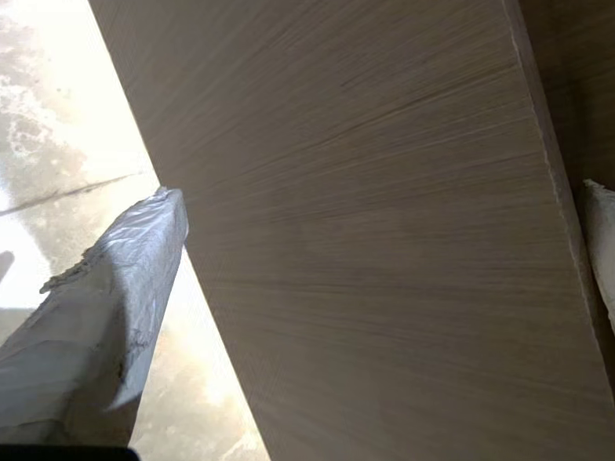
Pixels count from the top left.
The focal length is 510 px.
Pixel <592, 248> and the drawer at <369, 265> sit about 7.3cm from each other.
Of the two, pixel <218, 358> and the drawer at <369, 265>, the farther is pixel <218, 358>.
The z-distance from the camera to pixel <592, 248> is 9.8cm.
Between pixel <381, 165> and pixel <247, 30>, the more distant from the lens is pixel <247, 30>.
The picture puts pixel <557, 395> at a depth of 11.6cm.
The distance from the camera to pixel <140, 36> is 24.7cm.
